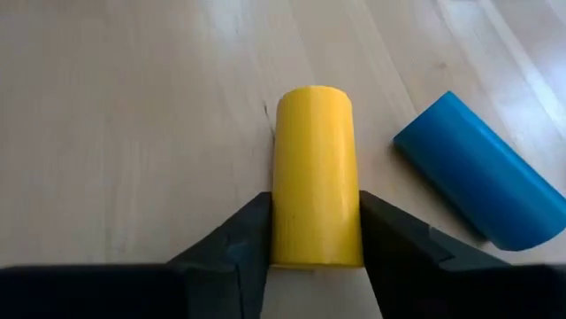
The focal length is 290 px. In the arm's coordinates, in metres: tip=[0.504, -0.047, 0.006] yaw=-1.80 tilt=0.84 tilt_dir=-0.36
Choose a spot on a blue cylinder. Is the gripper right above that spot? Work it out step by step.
Blue cylinder: pixel (474, 173)
Where the gripper would land: (309, 206)
Gap right in the image ~ 0.056 m
Gap up in the image ~ 0.009 m
Image right, in the arm's axes = (cos(yaw), sin(yaw)) = (cos(-1.80), sin(-1.80)) = (-0.227, -0.974)
Image up, in the arm's axes = (-sin(yaw), cos(yaw)) = (0.974, -0.227)
Move = gap right * image right + gap up * image up = 0.056 * (-0.227, -0.974) + 0.009 * (0.974, -0.227) = (-0.004, -0.057) m
Target = tip + move = (0.504, -0.047) + (-0.004, -0.057) = (0.500, -0.104) m
Length of the move = sqrt((-0.004)**2 + (-0.057)**2) = 0.057 m
Lined up (within 0.02 m)? 0.057 >= 0.02, so no
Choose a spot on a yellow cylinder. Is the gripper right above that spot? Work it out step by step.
Yellow cylinder: pixel (315, 168)
Where the gripper would land: (309, 206)
Gap right in the image ~ -0.003 m
Gap up in the image ~ 0.005 m
Image right, in the arm's axes = (cos(yaw), sin(yaw)) = (cos(-1.80), sin(-1.80)) = (-0.227, -0.974)
Image up, in the arm's axes = (-sin(yaw), cos(yaw)) = (0.974, -0.227)
Move = gap right * image right + gap up * image up = -0.003 * (-0.227, -0.974) + 0.005 * (0.974, -0.227) = (0.006, 0.002) m
Target = tip + move = (0.504, -0.047) + (0.006, 0.002) = (0.510, -0.045) m
Length of the move = sqrt(0.006**2 + 0.002**2) = 0.006 m
Lined up (within 0.02 m)? 0.006 < 0.02, so yes
